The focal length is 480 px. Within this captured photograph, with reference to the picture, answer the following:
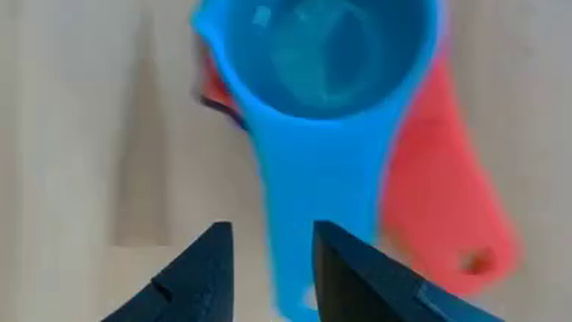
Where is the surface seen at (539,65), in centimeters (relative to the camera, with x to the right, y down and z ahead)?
(10.5, -4.0, 21.1)

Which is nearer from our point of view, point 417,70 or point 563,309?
point 417,70

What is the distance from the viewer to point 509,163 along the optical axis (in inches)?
8.23

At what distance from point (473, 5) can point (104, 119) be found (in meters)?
0.177

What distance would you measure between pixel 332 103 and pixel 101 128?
12.1 centimetres

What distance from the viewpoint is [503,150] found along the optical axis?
0.210m

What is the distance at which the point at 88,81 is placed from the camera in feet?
0.750

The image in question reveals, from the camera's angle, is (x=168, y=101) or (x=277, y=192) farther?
(x=168, y=101)

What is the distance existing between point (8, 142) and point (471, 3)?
0.232 m

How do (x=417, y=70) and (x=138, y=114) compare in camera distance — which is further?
(x=138, y=114)

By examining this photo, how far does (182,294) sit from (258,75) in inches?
4.37

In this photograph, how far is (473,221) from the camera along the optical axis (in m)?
0.155

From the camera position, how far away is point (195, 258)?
81mm

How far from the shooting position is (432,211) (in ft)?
0.510

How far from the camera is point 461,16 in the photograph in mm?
215

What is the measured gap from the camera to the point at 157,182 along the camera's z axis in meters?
0.222

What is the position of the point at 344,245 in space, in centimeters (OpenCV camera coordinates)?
(1.1, 1.6, 9.2)

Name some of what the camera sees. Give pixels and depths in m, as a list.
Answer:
- teal cup [319,19]: 0.180 m
